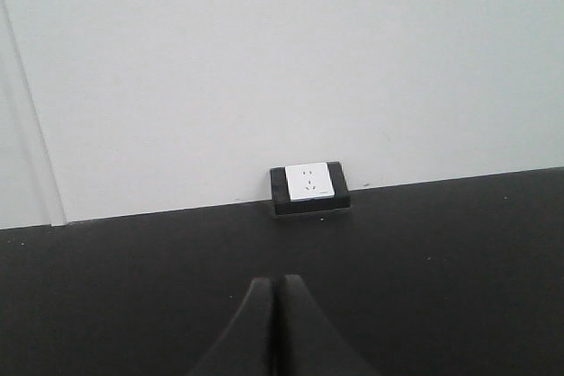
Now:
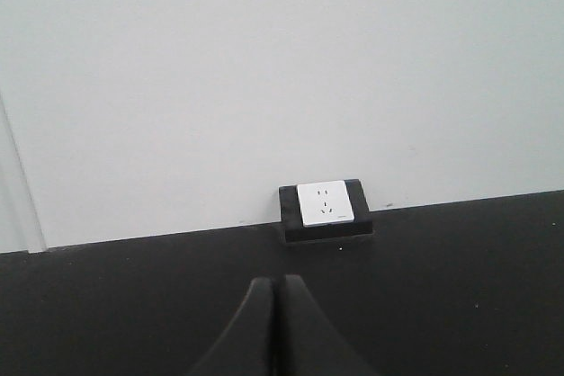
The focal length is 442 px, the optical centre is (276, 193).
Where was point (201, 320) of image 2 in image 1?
[203, 272]
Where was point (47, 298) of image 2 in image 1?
[72, 259]
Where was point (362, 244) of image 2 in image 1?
[341, 215]
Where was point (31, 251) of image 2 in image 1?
[53, 224]
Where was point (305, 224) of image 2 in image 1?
[292, 199]
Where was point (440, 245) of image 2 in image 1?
[406, 215]
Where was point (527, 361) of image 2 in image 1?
[462, 294]
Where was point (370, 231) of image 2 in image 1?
[348, 205]
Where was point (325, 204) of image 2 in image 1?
[309, 182]
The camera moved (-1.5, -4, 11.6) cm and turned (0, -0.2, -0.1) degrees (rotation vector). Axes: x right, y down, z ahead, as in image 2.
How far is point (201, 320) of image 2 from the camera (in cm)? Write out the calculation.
Same point in image 1: (203, 272)
Lens distortion: small
Without the rotation = (203, 272) rotated by (0, 0.2, 0.1) degrees = (204, 272)
Shift in y = 272 - 320 = -48 px
Pixels from centre = 272 - 193 = 79 px
Depth = (focal length · move down - pixels from centre · move ahead) / shift = (442 · (-4) - 79 · 11.6) / (-48) = (-1768 - 916.4) / (-48) = -2684.4 / (-48) = 55.9 cm
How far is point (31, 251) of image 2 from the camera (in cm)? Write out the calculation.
Same point in image 1: (53, 224)
Lens distortion: small
Without the rotation = (53, 224) rotated by (0, 0.2, 0.1) degrees = (55, 224)
Shift in y = 224 - 251 = -27 px
Pixels from centre = 224 - 193 = 31 px
Depth = (focal length · move down - pixels from centre · move ahead) / shift = (442 · (-4) - 31 · 11.6) / (-27) = (-1768 - 359.6) / (-27) = -2127.6 / (-27) = 78.8 cm
